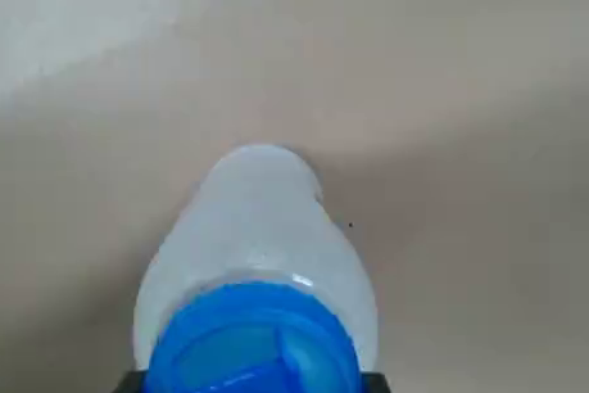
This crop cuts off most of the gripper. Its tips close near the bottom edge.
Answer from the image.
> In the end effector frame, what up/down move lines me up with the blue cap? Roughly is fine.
1 cm up
